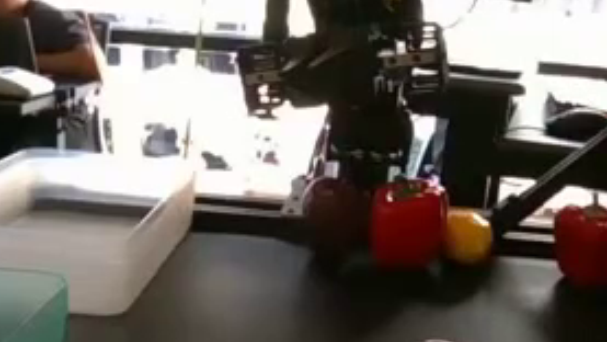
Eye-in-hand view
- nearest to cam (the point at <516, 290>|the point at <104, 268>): The point at <104, 268>.
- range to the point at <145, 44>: 3.17m.
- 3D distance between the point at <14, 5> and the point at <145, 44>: 0.90m.
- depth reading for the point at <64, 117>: 2.29m.
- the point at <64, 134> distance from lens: 2.33m.
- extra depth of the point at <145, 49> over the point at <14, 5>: 0.87m.
